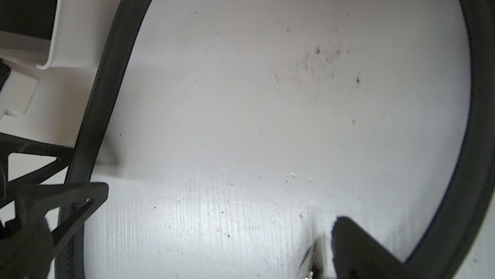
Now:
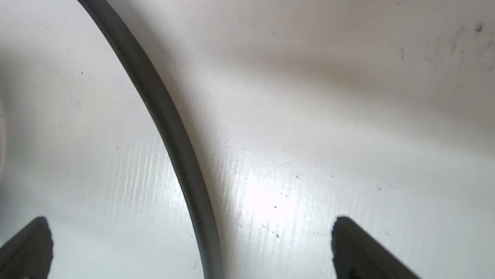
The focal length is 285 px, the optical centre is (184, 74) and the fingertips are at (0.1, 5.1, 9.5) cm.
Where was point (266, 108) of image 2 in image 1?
[200, 136]
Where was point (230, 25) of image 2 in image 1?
[168, 82]
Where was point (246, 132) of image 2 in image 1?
[191, 160]
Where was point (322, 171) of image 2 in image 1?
[247, 176]
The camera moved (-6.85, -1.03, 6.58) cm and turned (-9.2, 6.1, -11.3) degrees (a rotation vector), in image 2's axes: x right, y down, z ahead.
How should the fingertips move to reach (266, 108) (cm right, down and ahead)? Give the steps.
Match in image 1: (200, 136)
Lens distortion: small
Without the rotation = (200, 136) rotated by (9.2, -6.1, 11.3) degrees = (162, 89)
Parallax in x = 162 − 266 = -104 px
Pixels from centre = 162 − 184 = -22 px
Depth = (focal length × move right − pixels from centre × move ahead) / parallax = (285 × (-6.85) − (-22) × 6.58) / (-104) = (-1952.25 − (-144.76)) / (-104) = -1807.49 / (-104) = 17.4 cm
Right of the camera ≈ 4.9 cm
Down from the camera ≈ 1.9 cm
Offset = (right, down, depth) − fingertips = (4.9, 1.9, 17.4) − (0.1, 5.1, 9.5) = (4.8, -3.2, 7.9) cm
Between the fingers? no
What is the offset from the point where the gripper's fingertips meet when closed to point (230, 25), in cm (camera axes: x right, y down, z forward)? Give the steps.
Match in image 1: (168, 82)
Lens distortion: small
Without the rotation = (168, 82) rotated by (9.2, -6.1, 11.3) degrees = (140, 30)
Parallax in x = 140 − 230 = -90 px
Pixels from centre = 140 − 184 = -44 px
Depth = (focal length × move right − pixels from centre × move ahead) / parallax = (285 × (-6.85) − (-44) × 6.58) / (-90) = (-1952.25 − (-289.52)) / (-90) = -1662.73 / (-90) = 18.5 cm
Right of the camera ≈ 3.0 cm
Down from the camera ≈ -2.9 cm
Offset = (right, down, depth) − fingertips = (3.0, -2.9, 18.5) − (0.1, 5.1, 9.5) = (2.9, -8.0, 9.0) cm
Between the fingers? no
